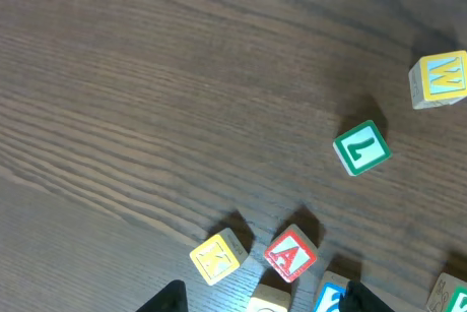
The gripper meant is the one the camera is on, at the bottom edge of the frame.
| fingers-to-block located at (463, 308) vertical offset, tool frame | Down 10 cm |
| the wooden cube located at (219, 255) distance (gripper tips) | 16 cm |
| offset to the yellow-faced cube located at (266, 311), gripper frame | Right 0 cm, down 12 cm, forward 11 cm |
| L/R offset from the fingertips to the block located at (463, 308) | Right 14 cm |
| the block located at (463, 308) forward offset from the jaw tips along the gripper's pointing direction | 9 cm |
